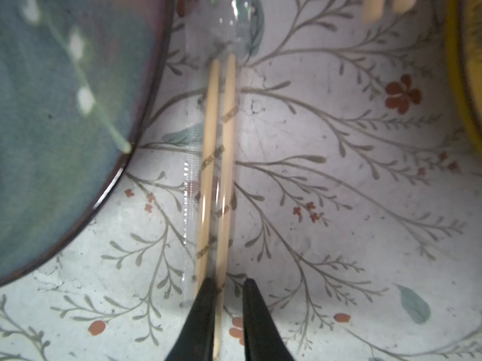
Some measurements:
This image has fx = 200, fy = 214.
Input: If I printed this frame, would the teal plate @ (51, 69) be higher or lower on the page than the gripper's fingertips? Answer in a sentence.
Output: In the frame, the teal plate @ (51, 69) appears higher than the gripper's fingertips.
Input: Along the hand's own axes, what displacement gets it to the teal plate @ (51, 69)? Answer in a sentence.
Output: 63 mm to the left, 88 mm up and 16 mm forward to get there.
